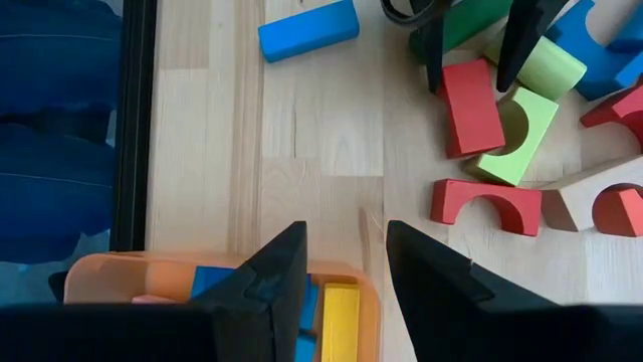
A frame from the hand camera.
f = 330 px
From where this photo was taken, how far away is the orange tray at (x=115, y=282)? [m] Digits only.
0.218
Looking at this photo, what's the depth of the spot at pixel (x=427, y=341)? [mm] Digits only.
83
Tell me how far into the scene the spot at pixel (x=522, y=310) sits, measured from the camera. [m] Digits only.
0.049
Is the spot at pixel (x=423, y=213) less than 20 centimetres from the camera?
no
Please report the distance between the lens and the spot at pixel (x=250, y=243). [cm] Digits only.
24.9
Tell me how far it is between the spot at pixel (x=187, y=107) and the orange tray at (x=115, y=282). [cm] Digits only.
13.9
